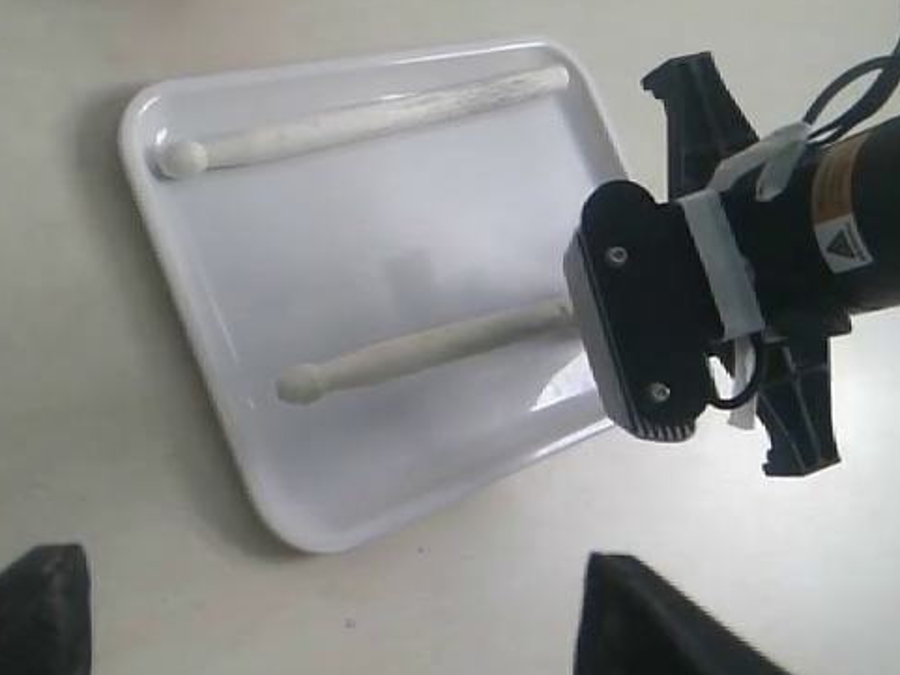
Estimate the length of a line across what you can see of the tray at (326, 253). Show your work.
Actual size: about 19.7 cm
Edges: (335, 62), (491, 481)
Apparent size = sqrt((491 - 335)^2 + (481 - 62)^2) = 447 px
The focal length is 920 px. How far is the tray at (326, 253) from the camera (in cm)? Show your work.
Depth = focal length * actual size / apparent size = 920 * 19.7 / 447 = 40.5 cm
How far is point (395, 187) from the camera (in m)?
0.414
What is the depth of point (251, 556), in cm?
33.9
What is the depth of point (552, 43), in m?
0.479
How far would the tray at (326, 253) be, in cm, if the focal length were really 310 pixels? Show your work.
Depth = focal length * actual size / apparent size = 310 * 19.7 / 447 = 13.7 cm
